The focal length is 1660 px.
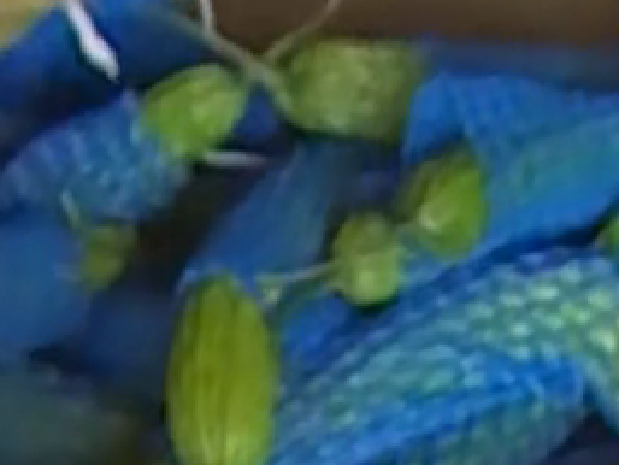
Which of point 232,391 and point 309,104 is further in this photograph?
point 309,104

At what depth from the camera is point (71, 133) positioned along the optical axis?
809 millimetres

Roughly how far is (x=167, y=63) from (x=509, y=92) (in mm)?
178

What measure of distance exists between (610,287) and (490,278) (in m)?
0.053

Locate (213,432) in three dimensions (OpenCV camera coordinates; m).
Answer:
(-0.038, 0.078, 0.655)

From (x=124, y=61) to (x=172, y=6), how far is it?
39 mm

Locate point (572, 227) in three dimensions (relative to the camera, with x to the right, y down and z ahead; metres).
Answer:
(0.116, -0.002, 0.731)

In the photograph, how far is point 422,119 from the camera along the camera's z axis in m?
0.695

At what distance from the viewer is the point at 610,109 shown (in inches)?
29.56

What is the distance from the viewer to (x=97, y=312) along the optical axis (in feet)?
2.501

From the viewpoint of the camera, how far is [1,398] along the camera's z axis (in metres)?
0.762

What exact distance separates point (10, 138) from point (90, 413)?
0.177 metres

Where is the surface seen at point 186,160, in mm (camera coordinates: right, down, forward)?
(-60, -35, 830)

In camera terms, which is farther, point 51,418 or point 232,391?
point 51,418

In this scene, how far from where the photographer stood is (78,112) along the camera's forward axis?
81.0 centimetres

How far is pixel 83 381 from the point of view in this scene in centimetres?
76.2

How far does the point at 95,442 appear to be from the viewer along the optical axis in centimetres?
75.5

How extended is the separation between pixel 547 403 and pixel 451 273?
0.081m

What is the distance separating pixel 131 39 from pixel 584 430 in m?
0.269

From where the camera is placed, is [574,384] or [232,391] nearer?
[232,391]

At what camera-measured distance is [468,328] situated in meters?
0.712
